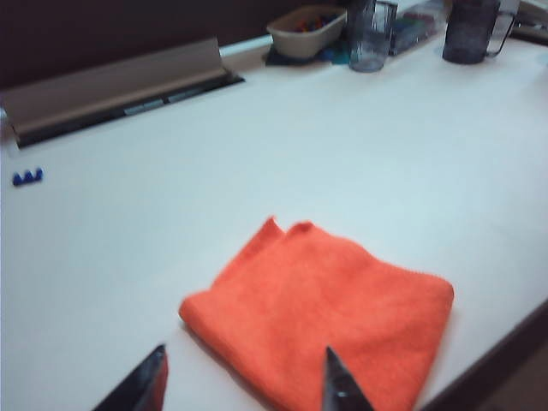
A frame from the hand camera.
What distance along the pointing axis separates the jaws from the orange cloth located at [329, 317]? [cm] Number only. -> 15.6
Where does the orange cloth sit laterally compared with the fingertips? [cm] -> right: 4.5
